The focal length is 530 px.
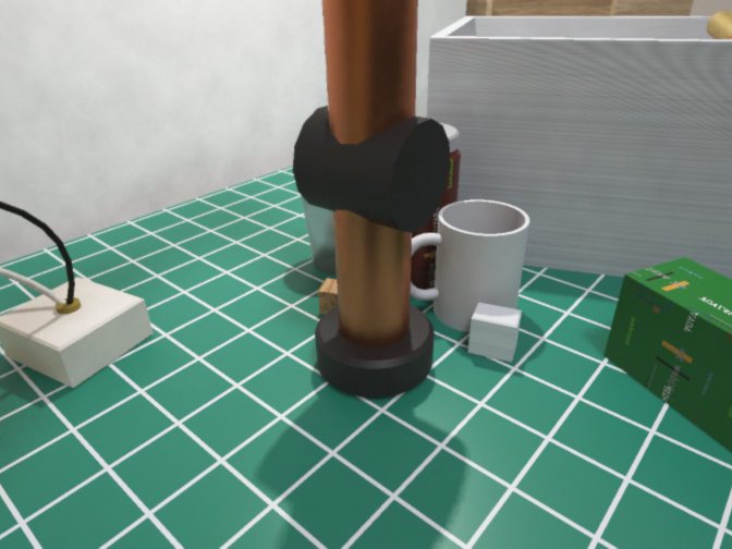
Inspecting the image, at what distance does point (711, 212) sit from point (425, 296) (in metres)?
0.28

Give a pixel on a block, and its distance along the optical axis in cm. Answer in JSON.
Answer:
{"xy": [493, 331], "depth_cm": 41.4}

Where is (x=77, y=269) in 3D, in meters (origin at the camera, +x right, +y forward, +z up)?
(-0.310, 0.570, 0.005)

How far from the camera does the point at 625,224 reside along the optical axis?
0.51 metres

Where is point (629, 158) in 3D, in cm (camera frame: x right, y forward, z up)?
(23.9, 48.1, 10.5)

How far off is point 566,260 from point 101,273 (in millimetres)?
487

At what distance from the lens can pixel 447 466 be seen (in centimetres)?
33.5

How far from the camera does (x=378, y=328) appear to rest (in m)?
0.38

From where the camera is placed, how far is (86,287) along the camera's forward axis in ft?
1.51

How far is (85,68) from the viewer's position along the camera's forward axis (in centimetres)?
63.3

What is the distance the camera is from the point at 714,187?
1.552ft

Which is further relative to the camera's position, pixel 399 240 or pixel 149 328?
pixel 149 328

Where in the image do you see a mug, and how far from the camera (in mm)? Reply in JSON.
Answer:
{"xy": [474, 259], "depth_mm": 424}

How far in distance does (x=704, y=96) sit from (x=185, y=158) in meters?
0.64

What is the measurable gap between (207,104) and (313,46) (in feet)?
0.74

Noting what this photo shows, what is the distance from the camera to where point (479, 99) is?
0.49 metres

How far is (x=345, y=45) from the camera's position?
28.9cm
